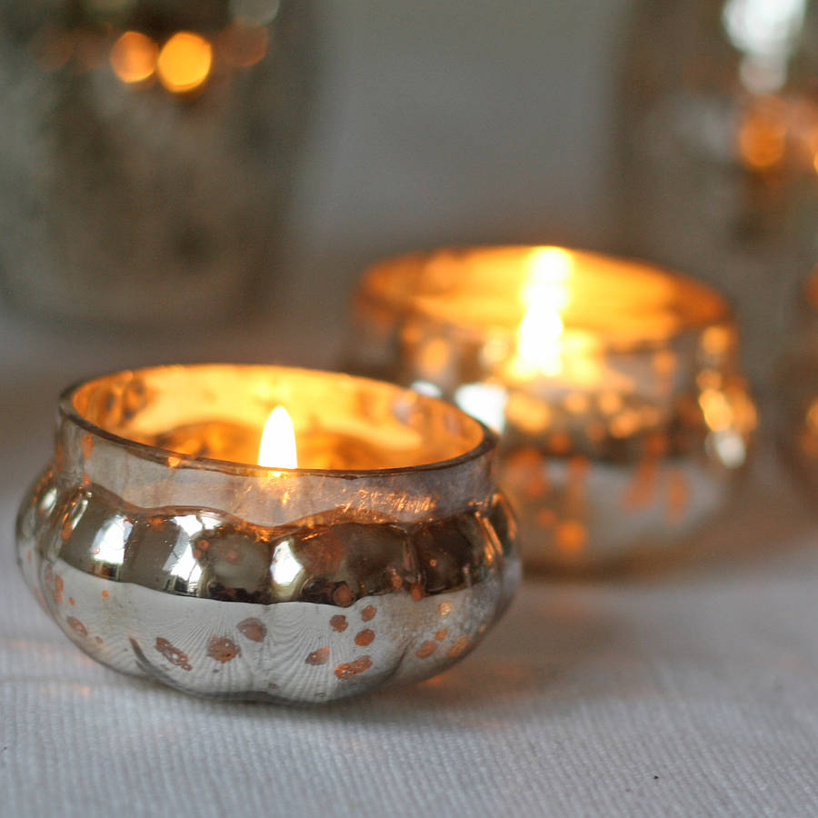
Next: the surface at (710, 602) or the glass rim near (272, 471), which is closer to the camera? the glass rim near (272, 471)
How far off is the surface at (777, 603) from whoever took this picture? 35.8 centimetres
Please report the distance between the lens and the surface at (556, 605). 34.5 centimetres
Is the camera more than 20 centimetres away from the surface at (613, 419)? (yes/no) yes
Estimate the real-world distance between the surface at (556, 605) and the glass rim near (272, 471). 8.4 centimetres
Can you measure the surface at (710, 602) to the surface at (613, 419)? 3.7 centimetres
